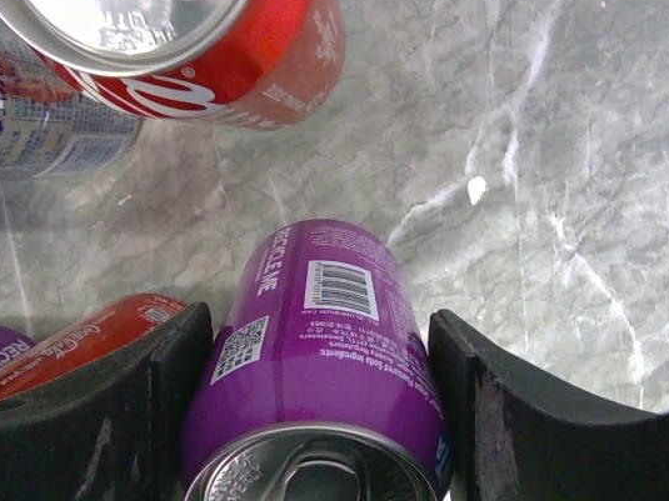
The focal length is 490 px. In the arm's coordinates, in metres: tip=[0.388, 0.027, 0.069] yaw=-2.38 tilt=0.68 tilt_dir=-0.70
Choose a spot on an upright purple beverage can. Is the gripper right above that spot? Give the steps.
Upright purple beverage can: pixel (310, 349)
Spot straight below the gripper: (334, 313)
Gap right in the image ≈ 0.000 m
Gap up in the image ≈ 0.009 m, ignoring height (the point only appears below the landing spot because of the viewpoint)
Image right, in the arm's axes = (cos(yaw), sin(yaw)) = (cos(-2.38), sin(-2.38)) = (-0.724, -0.690)
Image up, in the arm's axes = (-sin(yaw), cos(yaw)) = (0.690, -0.724)
Move = gap right * image right + gap up * image up = 0.000 * (-0.724, -0.690) + 0.009 * (0.690, -0.724) = (0.006, -0.007) m
Goal = tip + move = (0.388, 0.027) + (0.006, -0.007) = (0.394, 0.020) m
Distance to move = sqrt(0.006^2 + (-0.007)^2) = 0.009 m
Lined up (within 0.02 m)? 0.009 < 0.02, so yes
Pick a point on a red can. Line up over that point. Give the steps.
Red can: pixel (185, 24)
Spot straight below the gripper: (334, 313)
Gap right in the image ≈ -0.020 m
Gap up in the image ≈ 0.069 m
Image right, in the arm's axes = (cos(yaw), sin(yaw)) = (cos(-2.38), sin(-2.38)) = (-0.724, -0.690)
Image up, in the arm's axes = (-sin(yaw), cos(yaw)) = (0.690, -0.724)
Move = gap right * image right + gap up * image up = -0.020 * (-0.724, -0.690) + 0.069 * (0.690, -0.724) = (0.062, -0.036) m
Goal = tip + move = (0.388, 0.027) + (0.062, -0.036) = (0.450, -0.009) m
Distance to move = sqrt(0.062^2 + (-0.036)^2) = 0.072 m
Already lined up (within 0.02 m)? 0.072 >= 0.02, so no
